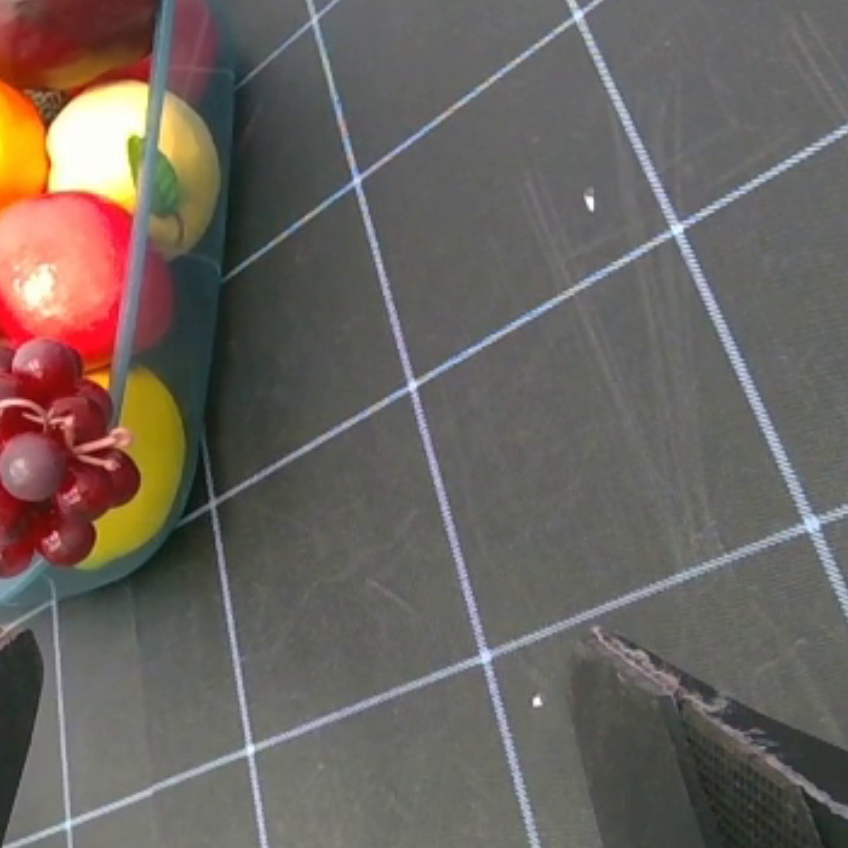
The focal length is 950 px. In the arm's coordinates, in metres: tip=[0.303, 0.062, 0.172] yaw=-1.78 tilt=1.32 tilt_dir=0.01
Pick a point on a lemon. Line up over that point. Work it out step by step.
Lemon: at (149, 415)
Spot straight below the gripper: (670, 764)
Gap right in the picture ≈ -0.164 m
Gap up in the picture ≈ 0.141 m
Picture right, in the arm's axes = (cos(yaw), sin(yaw)) = (cos(-1.78), sin(-1.78)) = (-0.208, -0.978)
Picture up, in the arm's axes = (-sin(yaw), cos(yaw)) = (0.978, -0.208)
Move = gap right × picture right + gap up × picture up = -0.164 × (-0.208, -0.978) + 0.141 × (0.978, -0.208) = (0.172, 0.131) m
Target = tip + move = (0.303, 0.062) + (0.172, 0.131) = (0.475, 0.193) m
Length of the move = √(0.172² + 0.131²) = 0.216 m
Lined up before the move (within 0.02 m)? 0.216 ≥ 0.02, so no
